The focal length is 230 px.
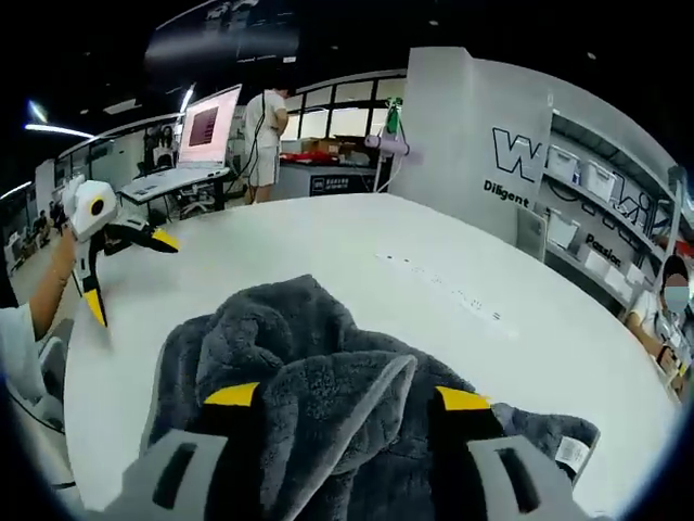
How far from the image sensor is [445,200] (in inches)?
88.98

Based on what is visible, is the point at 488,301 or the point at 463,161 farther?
the point at 463,161

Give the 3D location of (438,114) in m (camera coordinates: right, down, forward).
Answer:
(0.999, -1.820, 1.887)

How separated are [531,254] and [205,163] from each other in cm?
154.8

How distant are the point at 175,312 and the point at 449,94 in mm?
2857

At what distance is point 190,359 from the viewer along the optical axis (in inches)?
5.64

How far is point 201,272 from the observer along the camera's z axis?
1.048 ft

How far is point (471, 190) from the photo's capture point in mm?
2060

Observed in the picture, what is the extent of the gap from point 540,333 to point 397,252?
0.34 m

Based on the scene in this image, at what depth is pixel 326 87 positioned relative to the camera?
11.019 ft

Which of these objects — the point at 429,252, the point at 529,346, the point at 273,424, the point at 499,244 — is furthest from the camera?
the point at 499,244

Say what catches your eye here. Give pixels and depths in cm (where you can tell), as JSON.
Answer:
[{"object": "towel", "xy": [315, 358]}, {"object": "screen", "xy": [211, 125], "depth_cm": 44.6}, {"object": "standing person", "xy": [264, 136], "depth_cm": 171.2}, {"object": "table", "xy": [358, 250], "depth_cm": 45.7}]

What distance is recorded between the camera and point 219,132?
17.38 inches

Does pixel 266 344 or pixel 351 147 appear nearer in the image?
pixel 266 344

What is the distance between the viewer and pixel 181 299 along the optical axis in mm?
260

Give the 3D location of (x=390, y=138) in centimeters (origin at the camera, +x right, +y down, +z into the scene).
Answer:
(42.9, -140.9, 193.8)

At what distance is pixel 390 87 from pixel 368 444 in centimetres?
400.6

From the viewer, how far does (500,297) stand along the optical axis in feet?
1.23
